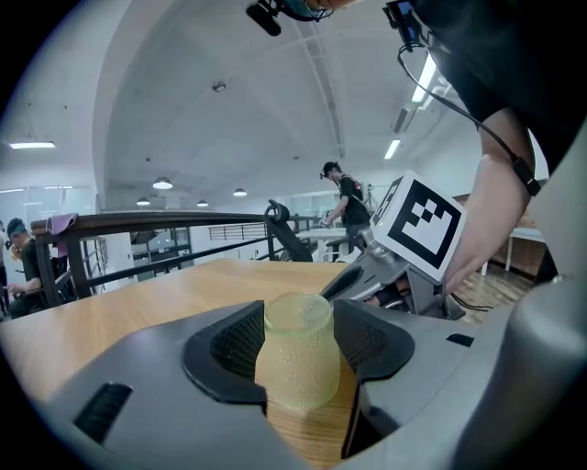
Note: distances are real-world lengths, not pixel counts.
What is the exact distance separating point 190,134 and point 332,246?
406.7 centimetres

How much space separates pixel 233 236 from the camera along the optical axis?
18.637ft

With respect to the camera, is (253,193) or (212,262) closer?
(212,262)

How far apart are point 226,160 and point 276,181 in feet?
6.77

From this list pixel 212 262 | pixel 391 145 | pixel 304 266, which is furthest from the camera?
pixel 391 145

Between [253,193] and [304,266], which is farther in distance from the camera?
[253,193]

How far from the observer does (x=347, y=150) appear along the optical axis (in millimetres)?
4367

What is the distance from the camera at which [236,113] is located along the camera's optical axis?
90.78 inches

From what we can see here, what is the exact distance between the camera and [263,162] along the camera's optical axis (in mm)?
4650

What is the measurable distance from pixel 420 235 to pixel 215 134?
13.983 ft

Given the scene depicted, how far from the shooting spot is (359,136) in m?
3.52

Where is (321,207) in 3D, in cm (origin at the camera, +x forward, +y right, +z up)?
(560.6, 101.1, 105.1)

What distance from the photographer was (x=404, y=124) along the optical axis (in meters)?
1.96

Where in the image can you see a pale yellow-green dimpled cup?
[295, 353]

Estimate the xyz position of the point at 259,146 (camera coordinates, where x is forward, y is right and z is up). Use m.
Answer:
(3.708, -1.142, 2.628)

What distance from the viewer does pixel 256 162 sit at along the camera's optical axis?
4.61 meters

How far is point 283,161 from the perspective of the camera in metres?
4.84

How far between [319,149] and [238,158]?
2742 millimetres
